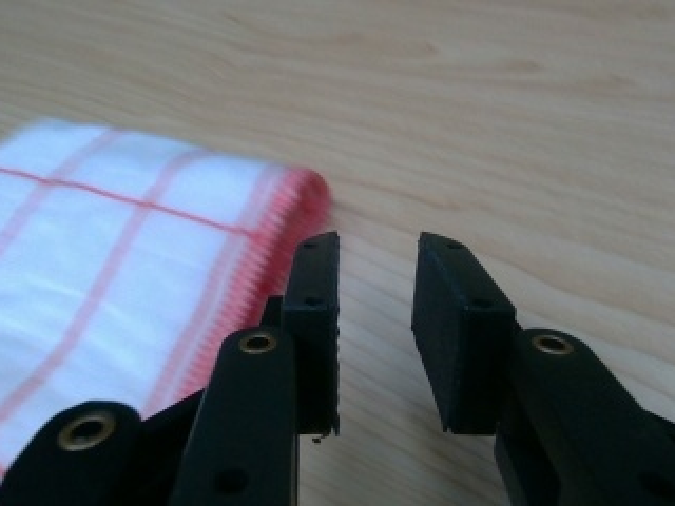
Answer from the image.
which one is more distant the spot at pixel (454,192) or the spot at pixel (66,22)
the spot at pixel (66,22)
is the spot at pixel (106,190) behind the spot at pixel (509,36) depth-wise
no
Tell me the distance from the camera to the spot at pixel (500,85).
20.3 cm
